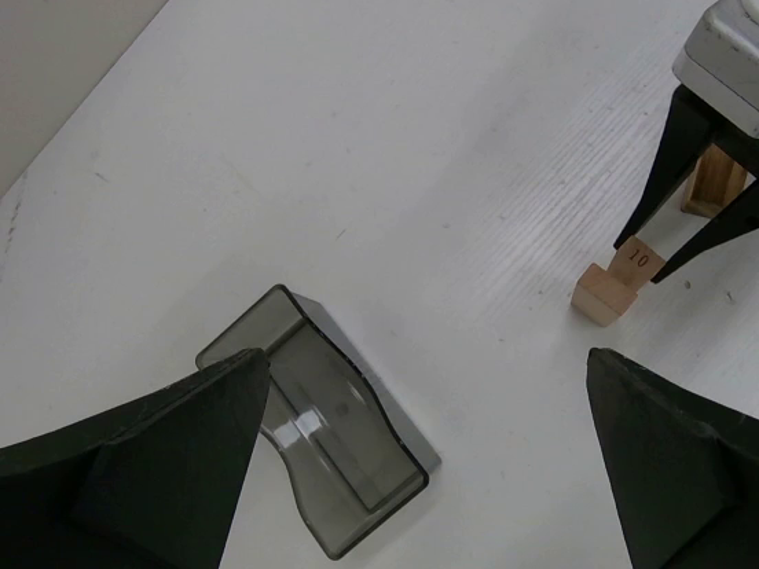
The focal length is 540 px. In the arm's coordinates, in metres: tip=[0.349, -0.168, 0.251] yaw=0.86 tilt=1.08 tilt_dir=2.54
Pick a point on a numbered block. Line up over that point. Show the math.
Numbered block: at (619, 278)
Going straight down, the gripper lands at: (502, 382)
Gap right in the picture: about 0.074 m
Gap up in the picture: about 0.056 m
Picture right, in the arm's axes = (cos(yaw), sin(yaw)) = (cos(0.86), sin(0.86)) = (0.652, 0.758)
Picture up, in the arm's axes = (-sin(yaw), cos(yaw)) = (-0.758, 0.652)
Move = gap right * picture right + gap up * picture up = 0.074 * (0.652, 0.758) + 0.056 * (-0.758, 0.652) = (0.006, 0.093) m
Target = tip + move = (0.349, -0.168) + (0.006, 0.093) = (0.355, -0.075) m
Length of the move = sqrt(0.006^2 + 0.093^2) = 0.093 m
Lined up before the move (within 0.02 m)? 0.093 >= 0.02, so no
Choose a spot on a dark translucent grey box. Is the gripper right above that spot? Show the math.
Dark translucent grey box: at (323, 425)
Going straight down, the gripper lands at: (502, 382)
Gap right in the picture: about -0.133 m
Gap up in the picture: about -0.031 m
Picture right, in the arm's axes = (cos(yaw), sin(yaw)) = (cos(0.86), sin(0.86)) = (0.652, 0.758)
Picture up, in the arm's axes = (-sin(yaw), cos(yaw)) = (-0.758, 0.652)
Move = gap right * picture right + gap up * picture up = -0.133 * (0.652, 0.758) + (-0.031) * (-0.758, 0.652) = (-0.063, -0.121) m
Target = tip + move = (0.349, -0.168) + (-0.063, -0.121) = (0.286, -0.289) m
Length of the move = sqrt((-0.063)^2 + (-0.121)^2) = 0.136 m
Lined up (within 0.02 m)? 0.136 >= 0.02, so no
